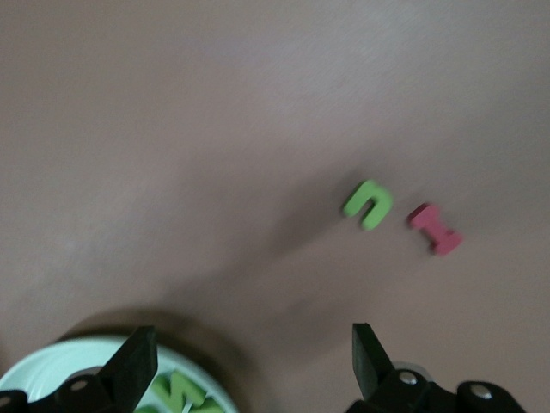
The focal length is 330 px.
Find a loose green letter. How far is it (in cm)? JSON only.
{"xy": [381, 205], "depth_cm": 20.0}
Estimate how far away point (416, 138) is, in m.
0.196
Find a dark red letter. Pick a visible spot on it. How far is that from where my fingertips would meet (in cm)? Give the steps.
Where the fingertips would meet: at (254, 329), depth ≈ 16.4 cm
Dark red letter: at (435, 230), depth ≈ 20.3 cm
Ahead = object depth - fingertip depth = 20.3 - 16.4 = 3.9 cm
Right of the fingertips ≈ 10.8 cm
Down from the fingertips ≈ -4.6 cm
Total distance = √(ahead² + right² + down²) = √(3.9² + 10.8² + (-4.6)²) = 12.4 cm
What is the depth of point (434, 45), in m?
0.184
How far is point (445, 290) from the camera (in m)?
0.218
